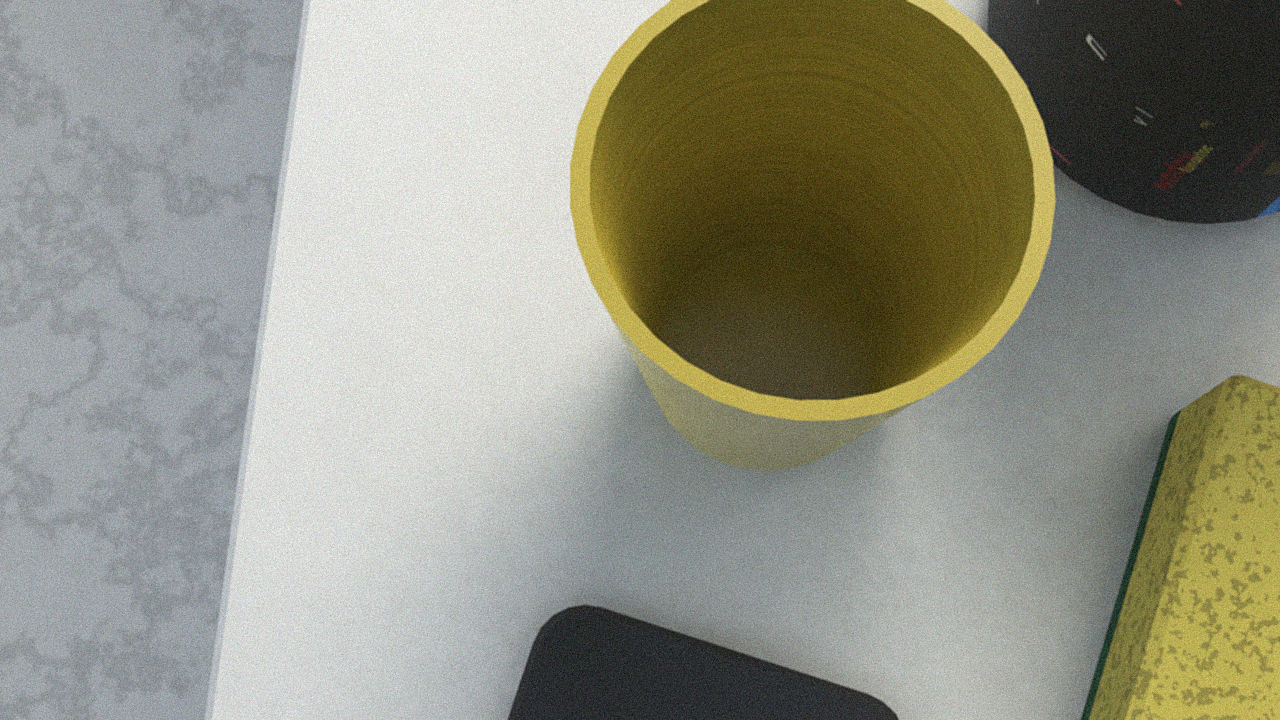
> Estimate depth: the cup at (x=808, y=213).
33.8 cm
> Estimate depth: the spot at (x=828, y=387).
34.9 cm
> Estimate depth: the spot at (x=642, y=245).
31.0 cm
